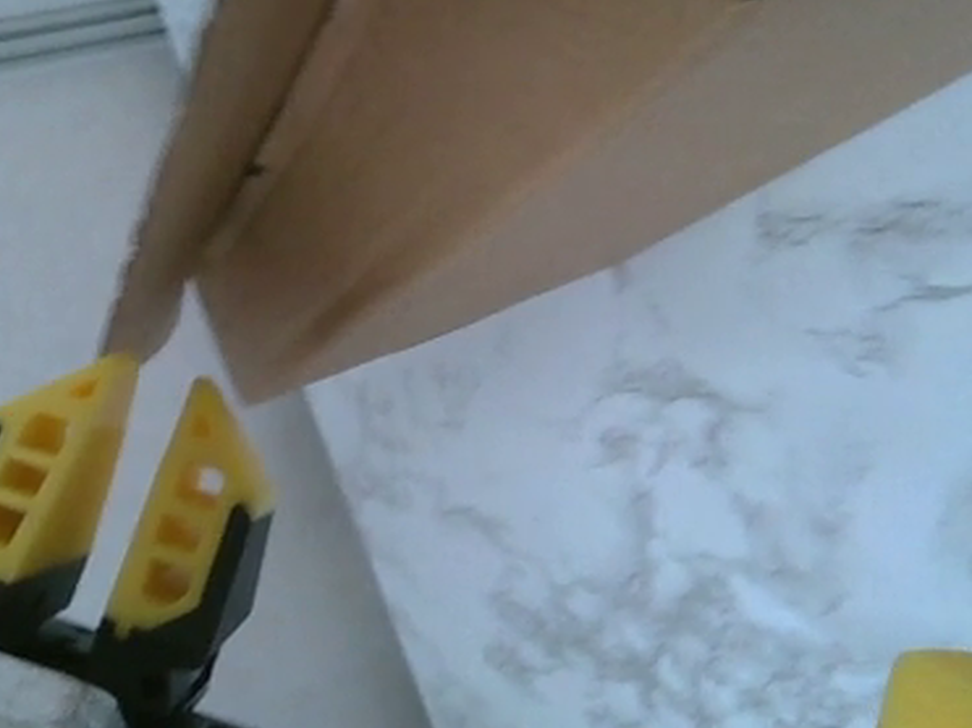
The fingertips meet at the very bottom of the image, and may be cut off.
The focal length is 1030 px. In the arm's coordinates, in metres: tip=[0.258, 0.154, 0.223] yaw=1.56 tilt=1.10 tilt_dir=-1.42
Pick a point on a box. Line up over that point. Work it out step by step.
Box: pixel (601, 6)
Spot straight below the gripper: right of the picture
Gap right in the picture ≈ -0.050 m
Gap up in the picture ≈ 0.041 m
Picture right, in the arm's axes = (cos(yaw), sin(yaw)) = (cos(1.56), sin(1.56)) = (0.011, 1.000)
Picture up, in the arm's axes = (-sin(yaw), cos(yaw)) = (-1.000, 0.011)
Move = gap right × picture right + gap up × picture up = -0.050 × (0.011, 1.000) + 0.041 × (-1.000, 0.011) = (-0.042, -0.050) m
New position = tip + move = (0.258, 0.154) + (-0.042, -0.050) = (0.216, 0.104) m
Length of the move = √((-0.042)² + (-0.050)²) = 0.065 m
Lined up before moving (within 0.02 m)? 0.065 ≥ 0.02, so no
